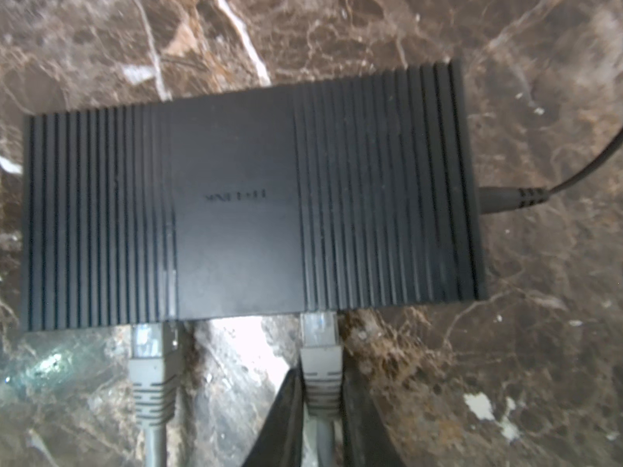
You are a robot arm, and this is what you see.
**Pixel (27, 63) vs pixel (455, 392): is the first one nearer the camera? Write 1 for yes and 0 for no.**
0

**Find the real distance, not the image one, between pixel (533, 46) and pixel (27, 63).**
I'd say 9 in.

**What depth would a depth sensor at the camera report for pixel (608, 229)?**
The depth is 4 in.

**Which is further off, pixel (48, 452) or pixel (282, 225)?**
pixel (48, 452)

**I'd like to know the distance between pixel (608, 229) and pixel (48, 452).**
The distance is about 9 in.

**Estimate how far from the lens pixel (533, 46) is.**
It's 4 in away.

